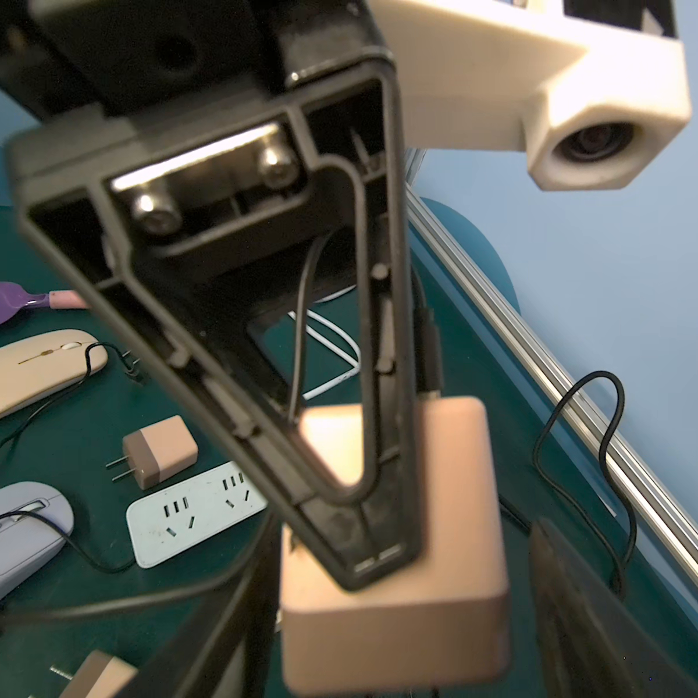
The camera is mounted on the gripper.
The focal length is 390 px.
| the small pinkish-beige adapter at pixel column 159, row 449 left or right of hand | left |
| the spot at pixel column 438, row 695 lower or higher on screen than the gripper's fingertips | lower |
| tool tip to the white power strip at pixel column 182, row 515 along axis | 0.15 m |
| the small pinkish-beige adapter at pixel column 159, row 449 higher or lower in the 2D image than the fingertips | higher |
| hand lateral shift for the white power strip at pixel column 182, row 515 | left by 0.17 m |
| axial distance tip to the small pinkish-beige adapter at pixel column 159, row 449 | 0.19 m |
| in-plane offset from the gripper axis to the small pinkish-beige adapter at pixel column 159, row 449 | left by 0.21 m and down by 0.15 m |
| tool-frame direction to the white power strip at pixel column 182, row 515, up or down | down |
